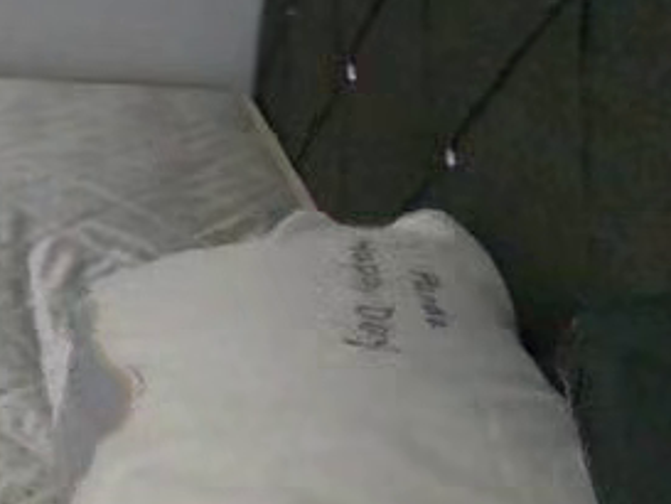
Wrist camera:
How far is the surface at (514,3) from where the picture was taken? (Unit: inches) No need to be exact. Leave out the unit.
29
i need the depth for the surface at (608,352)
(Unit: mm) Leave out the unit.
99
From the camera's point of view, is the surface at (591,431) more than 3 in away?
Yes
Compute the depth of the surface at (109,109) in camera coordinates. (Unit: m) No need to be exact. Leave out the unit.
1.31
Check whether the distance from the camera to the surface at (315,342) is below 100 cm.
Yes
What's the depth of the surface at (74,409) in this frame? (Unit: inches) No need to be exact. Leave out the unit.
24
